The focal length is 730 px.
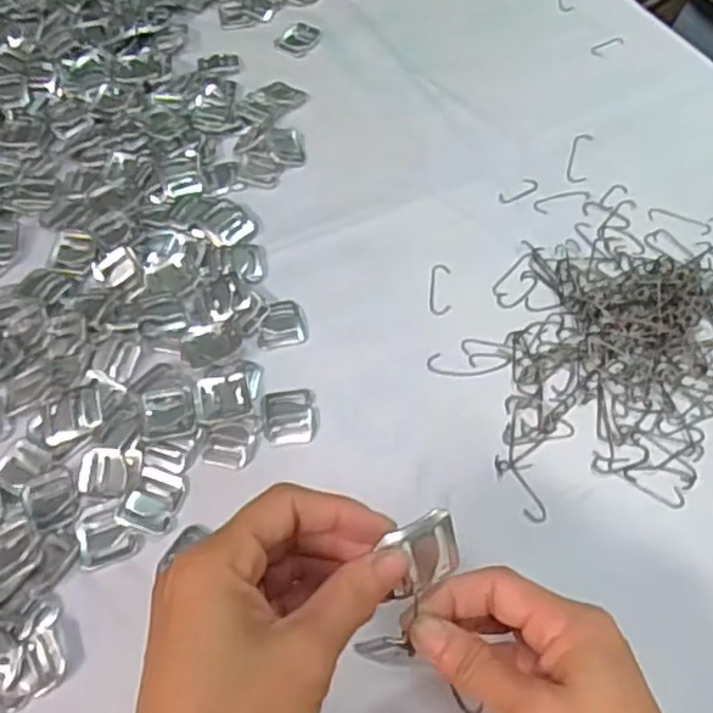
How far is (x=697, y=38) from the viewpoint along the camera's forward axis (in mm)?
1467

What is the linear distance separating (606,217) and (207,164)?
0.962ft

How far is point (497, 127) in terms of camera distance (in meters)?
0.568

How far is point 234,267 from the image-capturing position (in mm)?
488

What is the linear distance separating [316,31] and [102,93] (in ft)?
0.634

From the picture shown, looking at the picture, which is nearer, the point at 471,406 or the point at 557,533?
the point at 557,533

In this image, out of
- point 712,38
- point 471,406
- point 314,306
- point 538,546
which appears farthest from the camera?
point 712,38

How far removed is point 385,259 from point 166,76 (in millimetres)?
263

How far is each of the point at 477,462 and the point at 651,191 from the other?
0.254 meters

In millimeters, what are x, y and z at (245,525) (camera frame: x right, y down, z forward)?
(-38, 57, 246)

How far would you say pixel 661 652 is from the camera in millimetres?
357

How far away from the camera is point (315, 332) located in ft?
1.524

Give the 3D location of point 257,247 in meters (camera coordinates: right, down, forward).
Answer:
(-0.068, -0.075, 0.502)

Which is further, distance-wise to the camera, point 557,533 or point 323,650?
point 557,533

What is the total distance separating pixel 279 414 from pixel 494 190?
0.234m

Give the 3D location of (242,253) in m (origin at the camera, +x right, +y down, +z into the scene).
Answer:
(-0.078, -0.070, 0.496)

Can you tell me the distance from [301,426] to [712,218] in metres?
0.321

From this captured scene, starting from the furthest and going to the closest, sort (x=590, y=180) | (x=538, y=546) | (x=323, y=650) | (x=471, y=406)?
1. (x=590, y=180)
2. (x=471, y=406)
3. (x=538, y=546)
4. (x=323, y=650)

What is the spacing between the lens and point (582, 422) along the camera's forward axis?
1.382 feet

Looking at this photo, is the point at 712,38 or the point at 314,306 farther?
the point at 712,38

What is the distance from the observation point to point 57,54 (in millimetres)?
605

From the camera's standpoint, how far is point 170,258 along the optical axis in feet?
1.601

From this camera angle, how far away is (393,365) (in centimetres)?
44.9
